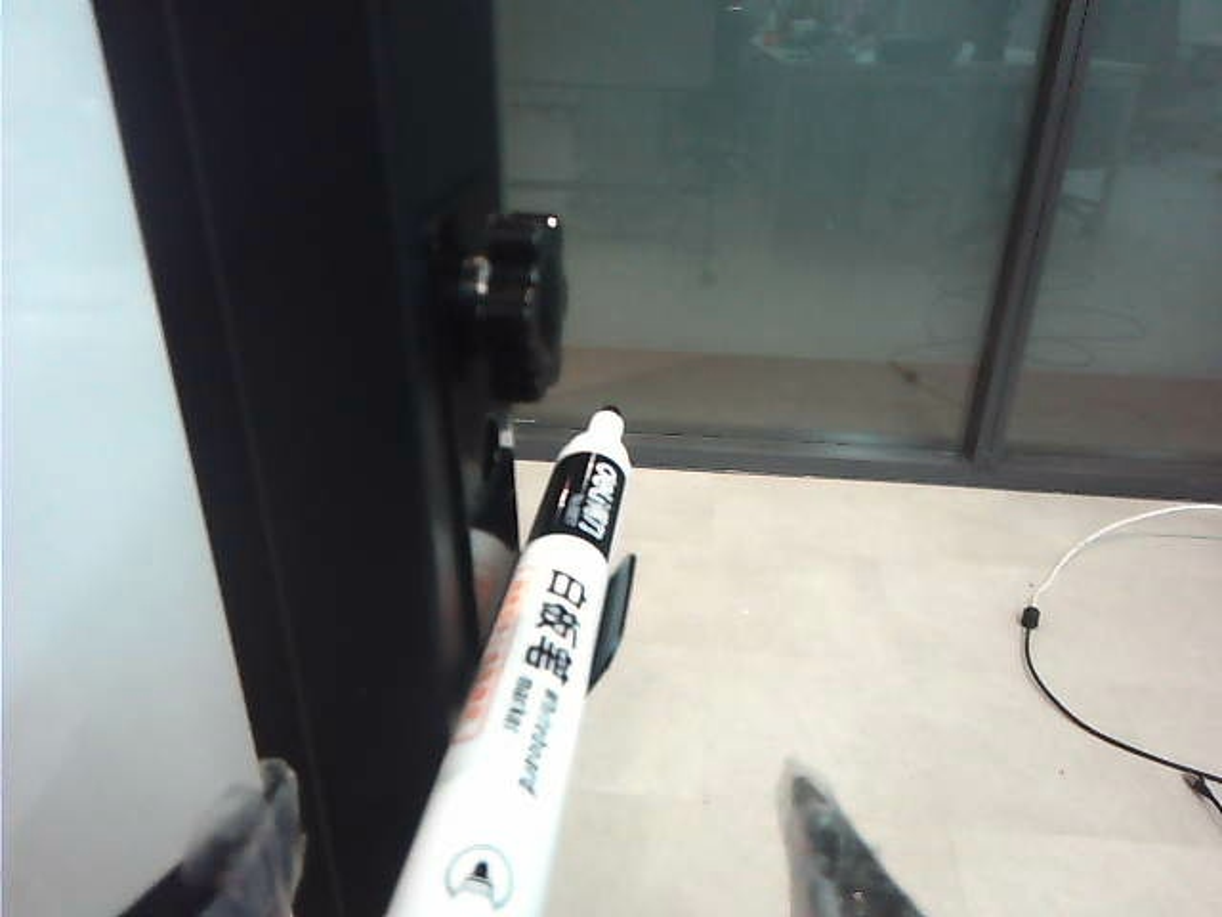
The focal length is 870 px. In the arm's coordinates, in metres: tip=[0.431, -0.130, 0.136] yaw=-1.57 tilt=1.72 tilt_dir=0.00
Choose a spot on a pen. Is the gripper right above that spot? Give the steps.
Pen: at (533, 690)
Spot straight below the gripper: (540, 793)
Offset right in the picture ~ -0.002 m
Offset up in the picture ~ 0.011 m
Picture right, in the arm's axes = (cos(yaw), sin(yaw)) = (cos(-1.57), sin(-1.57)) = (0.001, -1.000)
Picture up, in the arm's axes = (-sin(yaw), cos(yaw)) = (1.000, 0.001)
Move = offset right * picture right + offset up * picture up = -0.002 * (0.001, -1.000) + 0.011 * (1.000, 0.001) = (0.011, 0.002) m
Goal = tip + move = (0.431, -0.130) + (0.011, 0.002) = (0.442, -0.128) m
Length of the move = sqrt(0.011**2 + 0.002**2) = 0.011 m
Lined up (within 0.02 m)? 0.011 < 0.02, so yes
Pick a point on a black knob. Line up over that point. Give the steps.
Black knob: at (514, 302)
Spot straight below the gripper: (540, 793)
Offset right in the picture ~ -0.005 m
Offset up in the picture ~ 0.015 m
Picture right, in the arm's axes = (cos(yaw), sin(yaw)) = (cos(-1.57), sin(-1.57)) = (0.001, -1.000)
Picture up, in the arm's axes = (-sin(yaw), cos(yaw)) = (1.000, 0.001)
Move = offset right * picture right + offset up * picture up = -0.005 * (0.001, -1.000) + 0.015 * (1.000, 0.001) = (0.015, 0.005) m
Goal = tip + move = (0.431, -0.130) + (0.015, 0.005) = (0.446, -0.125) m
Length of the move = sqrt(0.015**2 + 0.005**2) = 0.016 m
Lined up before moving (within 0.02 m)? 0.016 < 0.02, so yes
